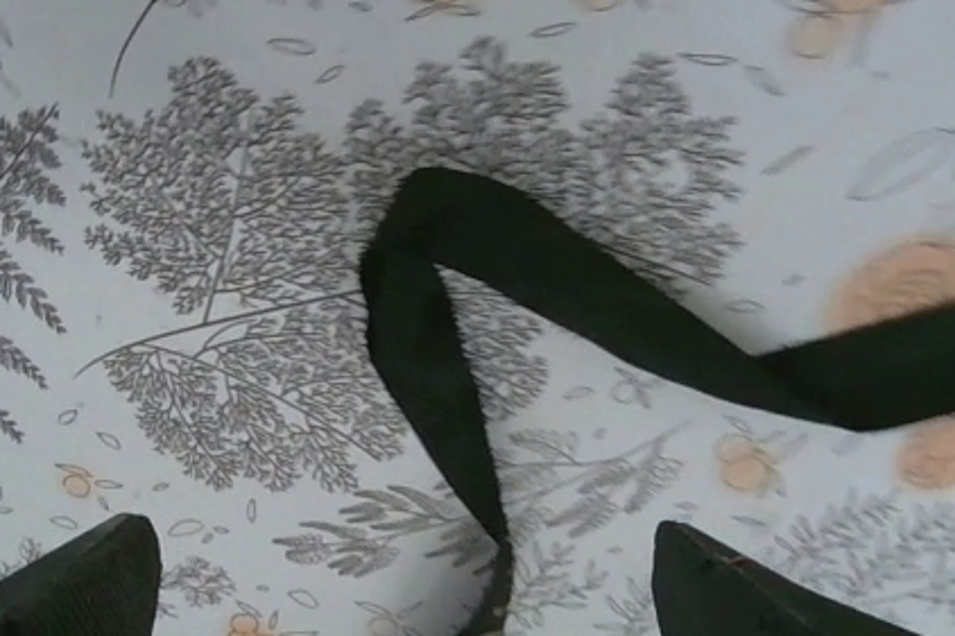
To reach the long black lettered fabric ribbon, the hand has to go right.
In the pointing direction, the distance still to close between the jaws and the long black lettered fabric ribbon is 0.056 metres.
